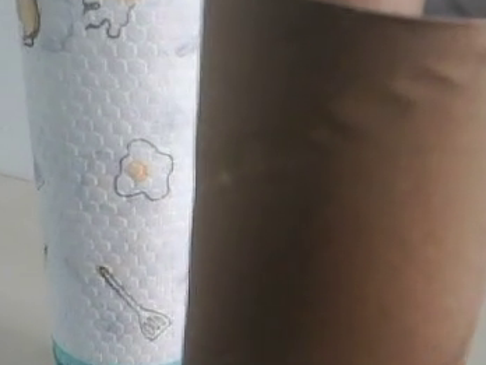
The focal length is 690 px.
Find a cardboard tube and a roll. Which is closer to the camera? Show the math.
Cardboard tube: at (363, 133), depth ≈ 8.1 cm
Roll: at (109, 7), depth ≈ 22.8 cm
Depths: 8.1 < 22.8
Closer to the camera: cardboard tube
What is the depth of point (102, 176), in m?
0.255
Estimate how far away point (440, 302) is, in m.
0.095
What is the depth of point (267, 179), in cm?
8.7
